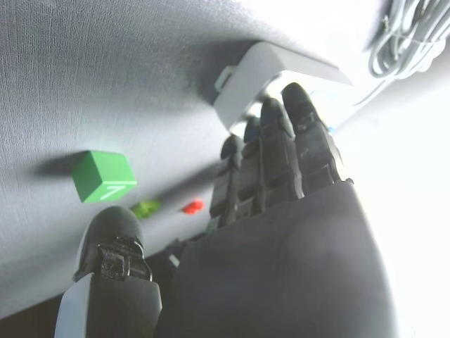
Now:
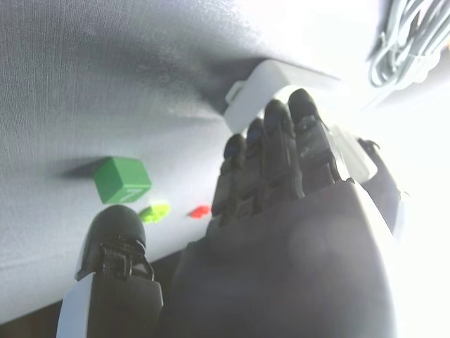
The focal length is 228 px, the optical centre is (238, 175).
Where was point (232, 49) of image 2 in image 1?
[220, 29]
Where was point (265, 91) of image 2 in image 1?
[258, 78]
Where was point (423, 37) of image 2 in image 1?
[429, 22]
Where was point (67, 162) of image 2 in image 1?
[38, 157]
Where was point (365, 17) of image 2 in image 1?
out of view
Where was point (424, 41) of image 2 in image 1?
[429, 26]
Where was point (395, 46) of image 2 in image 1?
[398, 31]
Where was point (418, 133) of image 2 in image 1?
[416, 126]
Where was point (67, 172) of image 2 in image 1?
[40, 168]
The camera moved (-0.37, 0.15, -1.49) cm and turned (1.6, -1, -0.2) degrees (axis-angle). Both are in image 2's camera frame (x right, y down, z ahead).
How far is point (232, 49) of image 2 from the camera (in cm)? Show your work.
Same point in image 1: (220, 29)
Lens distortion: small
Corrected for the turn = (220, 29) rotated by (-1.6, 1, 0.2) degrees = (225, 38)
Disparity in y = 38 − 49 = -11 px
Pixels from centre = 38 − 175 = -137 px
Depth = (focal length × move down − pixels from centre × move ahead) / disparity = (228 × 0.15 − (-137) × (-1.49)) / (-11) = (34.2 − 204.13) / (-11) = -169.93 / (-11) = 15.4 cm
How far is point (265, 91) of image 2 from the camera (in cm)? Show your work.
Same point in image 1: (258, 78)
Lens distortion: small
Corrected for the turn = (258, 78) rotated by (-1.6, 1, 0.2) degrees = (262, 85)
Disparity in y = 85 − 91 = -6 px, too small to triangulate
Depth by eye ≈ 17.0 cm
